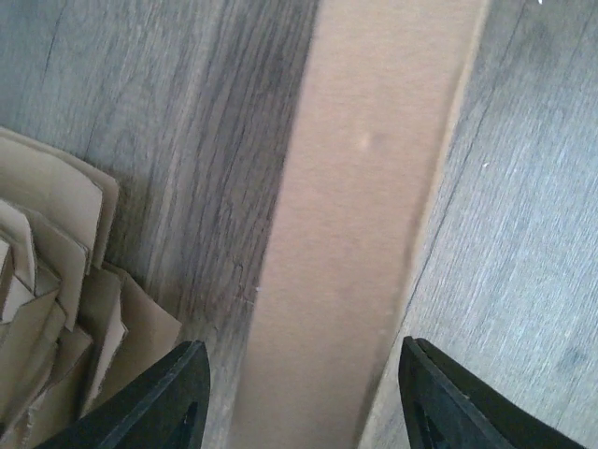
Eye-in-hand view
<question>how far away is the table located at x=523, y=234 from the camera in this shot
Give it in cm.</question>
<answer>19 cm</answer>
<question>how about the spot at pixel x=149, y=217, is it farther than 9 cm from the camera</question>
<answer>yes</answer>
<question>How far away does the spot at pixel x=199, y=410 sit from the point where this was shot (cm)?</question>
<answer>9 cm</answer>
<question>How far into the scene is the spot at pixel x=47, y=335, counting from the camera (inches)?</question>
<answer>9 in</answer>
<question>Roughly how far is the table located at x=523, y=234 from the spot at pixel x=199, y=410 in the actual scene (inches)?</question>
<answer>7 in</answer>
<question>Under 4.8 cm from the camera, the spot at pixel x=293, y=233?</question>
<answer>no</answer>
